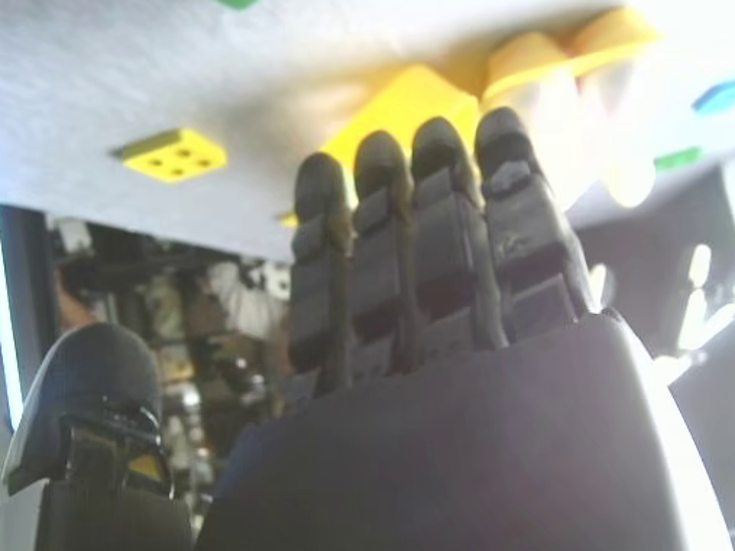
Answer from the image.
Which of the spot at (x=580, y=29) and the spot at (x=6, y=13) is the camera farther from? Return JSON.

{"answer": "spot at (x=580, y=29)"}

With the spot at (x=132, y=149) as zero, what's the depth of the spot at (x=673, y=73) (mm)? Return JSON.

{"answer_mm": 52}

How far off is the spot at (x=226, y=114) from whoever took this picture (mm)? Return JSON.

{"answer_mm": 257}

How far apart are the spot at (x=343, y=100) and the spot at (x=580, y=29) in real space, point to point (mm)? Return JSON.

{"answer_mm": 126}

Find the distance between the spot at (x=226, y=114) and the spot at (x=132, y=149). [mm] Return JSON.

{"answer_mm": 58}

